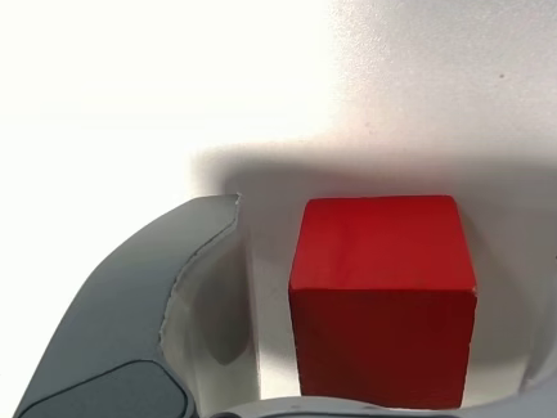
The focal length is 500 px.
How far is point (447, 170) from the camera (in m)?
0.129
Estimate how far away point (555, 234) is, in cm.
13.3
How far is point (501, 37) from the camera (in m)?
0.109
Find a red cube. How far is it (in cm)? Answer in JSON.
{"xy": [381, 284], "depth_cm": 10.5}
